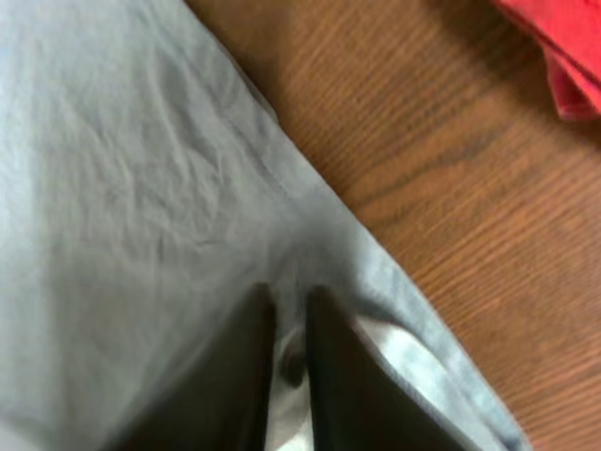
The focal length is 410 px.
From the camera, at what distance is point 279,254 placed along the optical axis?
0.175m

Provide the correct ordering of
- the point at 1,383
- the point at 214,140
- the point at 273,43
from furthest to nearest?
the point at 1,383, the point at 214,140, the point at 273,43

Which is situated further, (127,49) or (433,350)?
(127,49)

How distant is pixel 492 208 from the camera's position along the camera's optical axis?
0.439 ft

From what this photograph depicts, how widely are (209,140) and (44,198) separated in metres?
0.139

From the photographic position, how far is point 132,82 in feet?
0.650

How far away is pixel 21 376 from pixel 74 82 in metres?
0.227

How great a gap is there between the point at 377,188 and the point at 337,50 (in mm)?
53

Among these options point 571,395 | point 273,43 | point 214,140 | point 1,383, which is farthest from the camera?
point 1,383

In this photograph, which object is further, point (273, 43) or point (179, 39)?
point (179, 39)

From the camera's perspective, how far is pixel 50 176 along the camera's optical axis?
0.242 meters

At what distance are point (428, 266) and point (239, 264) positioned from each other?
8.4 cm

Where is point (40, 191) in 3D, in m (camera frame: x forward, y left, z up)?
(0.250, 0.164, 0.022)

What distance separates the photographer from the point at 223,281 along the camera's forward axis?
0.631 feet

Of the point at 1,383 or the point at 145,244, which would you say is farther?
the point at 1,383

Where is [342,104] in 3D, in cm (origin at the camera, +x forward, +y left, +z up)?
(15.1, -1.5, 4.5)

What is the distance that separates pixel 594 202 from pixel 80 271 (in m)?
0.255

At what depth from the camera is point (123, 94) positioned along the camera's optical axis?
0.664 feet

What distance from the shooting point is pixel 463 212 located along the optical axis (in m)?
0.138

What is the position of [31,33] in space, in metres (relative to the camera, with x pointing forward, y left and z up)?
(0.229, 0.156, 0.111)

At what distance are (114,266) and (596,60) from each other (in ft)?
0.747

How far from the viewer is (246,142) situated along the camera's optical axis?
173 mm

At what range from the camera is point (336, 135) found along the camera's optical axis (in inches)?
6.08
